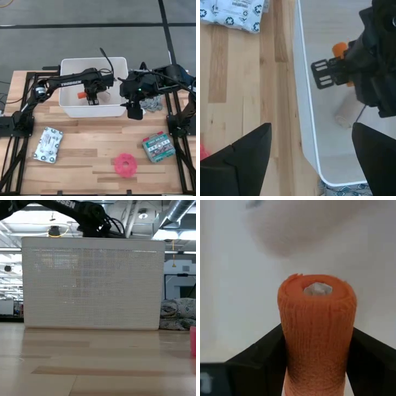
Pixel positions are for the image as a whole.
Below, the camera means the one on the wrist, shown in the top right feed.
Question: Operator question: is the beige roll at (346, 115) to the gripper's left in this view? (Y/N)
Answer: N

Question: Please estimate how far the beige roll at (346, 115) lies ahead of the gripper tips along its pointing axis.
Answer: 0.318 m

